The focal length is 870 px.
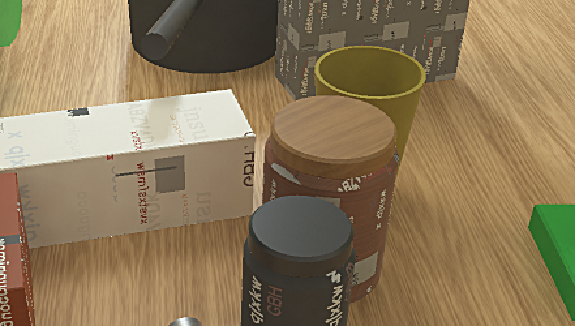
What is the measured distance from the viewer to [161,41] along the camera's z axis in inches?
26.31

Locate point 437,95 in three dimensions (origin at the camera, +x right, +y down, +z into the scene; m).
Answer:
(0.142, -0.064, 0.857)

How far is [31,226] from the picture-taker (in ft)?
2.062

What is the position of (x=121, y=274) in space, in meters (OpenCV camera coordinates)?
(-0.120, 0.081, 0.623)

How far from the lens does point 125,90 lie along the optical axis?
84.0 centimetres

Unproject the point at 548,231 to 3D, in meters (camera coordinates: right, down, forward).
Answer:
(0.187, 0.050, 0.654)

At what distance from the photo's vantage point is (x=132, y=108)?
0.668 m

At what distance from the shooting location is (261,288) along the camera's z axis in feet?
1.578

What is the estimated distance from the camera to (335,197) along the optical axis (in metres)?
0.547

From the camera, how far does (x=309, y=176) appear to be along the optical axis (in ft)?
1.796

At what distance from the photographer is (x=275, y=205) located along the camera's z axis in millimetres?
499

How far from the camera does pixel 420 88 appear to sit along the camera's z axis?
0.637 metres
